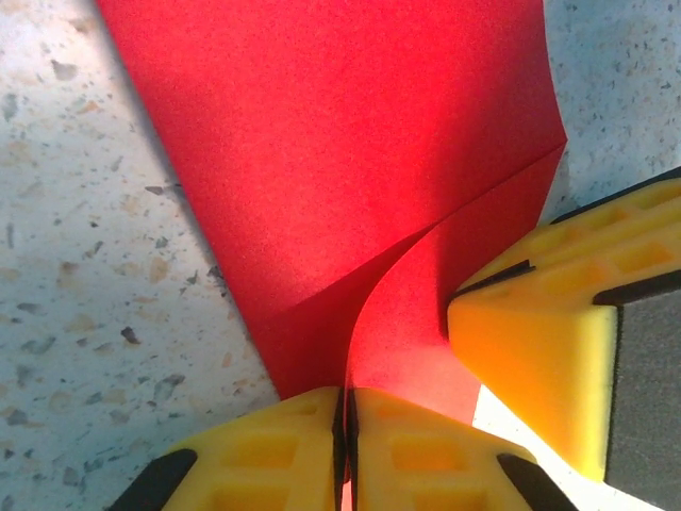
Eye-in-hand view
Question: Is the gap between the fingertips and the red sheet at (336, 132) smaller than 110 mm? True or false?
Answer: true

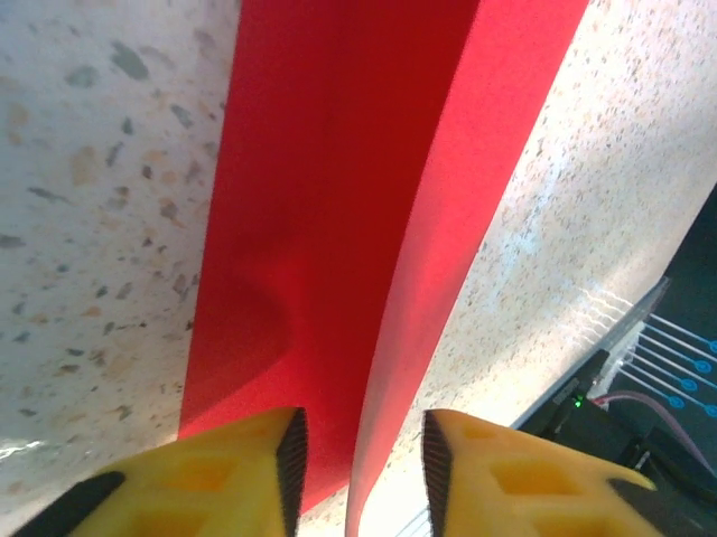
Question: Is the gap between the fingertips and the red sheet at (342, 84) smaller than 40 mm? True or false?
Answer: false

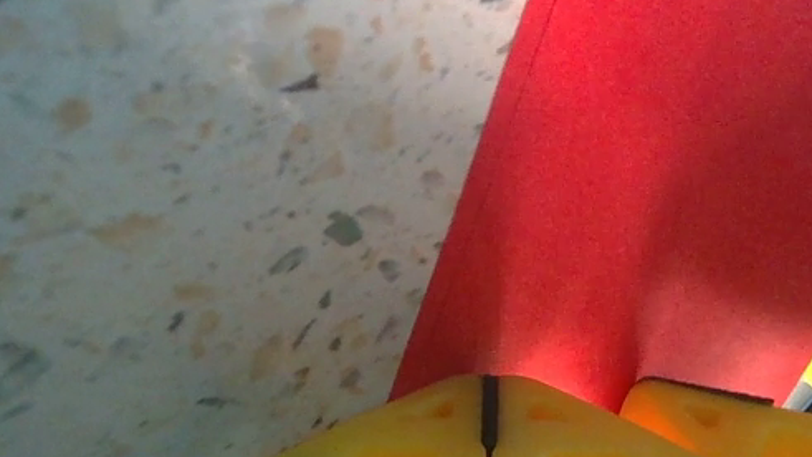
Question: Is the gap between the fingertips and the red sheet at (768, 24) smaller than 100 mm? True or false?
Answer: true

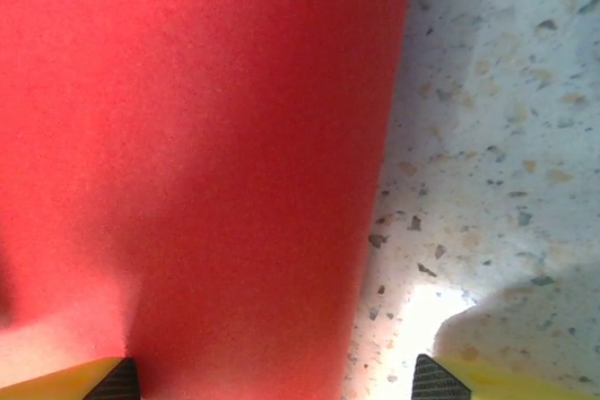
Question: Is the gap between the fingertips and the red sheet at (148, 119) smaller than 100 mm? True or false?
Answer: true

